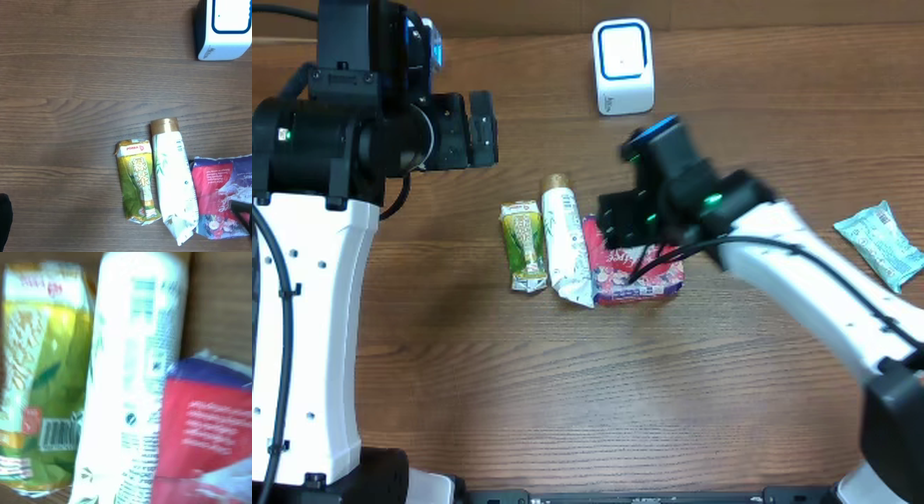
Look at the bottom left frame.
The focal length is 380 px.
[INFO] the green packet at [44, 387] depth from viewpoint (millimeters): 220
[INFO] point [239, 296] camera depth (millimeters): 215
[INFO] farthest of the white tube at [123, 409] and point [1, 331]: point [1, 331]
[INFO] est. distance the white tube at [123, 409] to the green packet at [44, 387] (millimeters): 52
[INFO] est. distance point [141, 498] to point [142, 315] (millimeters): 92
